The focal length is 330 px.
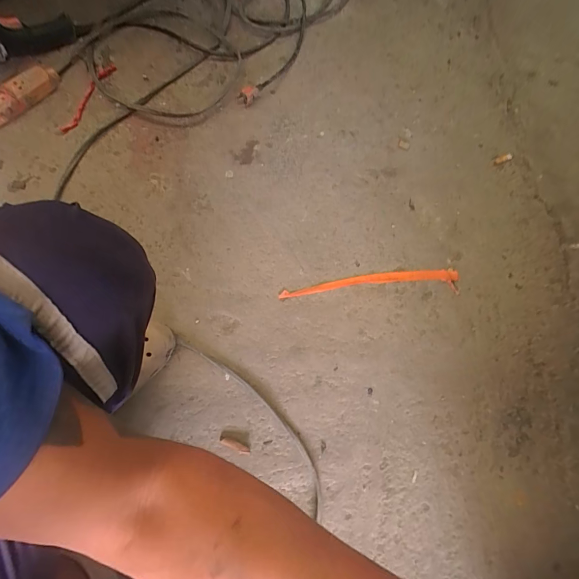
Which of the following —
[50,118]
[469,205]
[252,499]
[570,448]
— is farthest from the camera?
[50,118]

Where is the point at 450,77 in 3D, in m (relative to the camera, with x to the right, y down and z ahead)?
(0.347, -0.457, 0.711)

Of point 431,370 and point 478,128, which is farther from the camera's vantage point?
point 478,128

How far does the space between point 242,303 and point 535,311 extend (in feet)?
1.76

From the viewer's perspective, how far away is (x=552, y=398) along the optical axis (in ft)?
1.85

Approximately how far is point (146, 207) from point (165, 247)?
10.7 cm

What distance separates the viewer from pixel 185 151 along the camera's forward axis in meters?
0.72

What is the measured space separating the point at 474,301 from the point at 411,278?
12.0cm

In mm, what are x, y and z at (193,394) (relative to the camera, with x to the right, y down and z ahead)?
(-167, 182, 572)

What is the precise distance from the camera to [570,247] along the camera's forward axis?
61.5 centimetres

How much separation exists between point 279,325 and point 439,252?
33.4cm

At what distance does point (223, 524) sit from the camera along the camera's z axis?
0.21 m

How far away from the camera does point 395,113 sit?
2.248 feet

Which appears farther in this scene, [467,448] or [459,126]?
[459,126]

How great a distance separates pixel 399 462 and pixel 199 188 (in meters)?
0.63

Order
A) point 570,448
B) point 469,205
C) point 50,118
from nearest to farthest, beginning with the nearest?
point 570,448 → point 469,205 → point 50,118

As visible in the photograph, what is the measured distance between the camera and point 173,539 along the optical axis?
8.26 inches

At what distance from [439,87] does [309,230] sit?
433mm

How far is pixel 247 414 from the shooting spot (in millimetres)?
566

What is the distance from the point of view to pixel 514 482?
21.12 inches

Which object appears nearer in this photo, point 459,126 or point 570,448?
point 570,448

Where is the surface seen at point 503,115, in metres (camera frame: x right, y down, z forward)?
(0.453, -0.368, 0.699)

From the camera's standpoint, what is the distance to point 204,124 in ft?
2.35
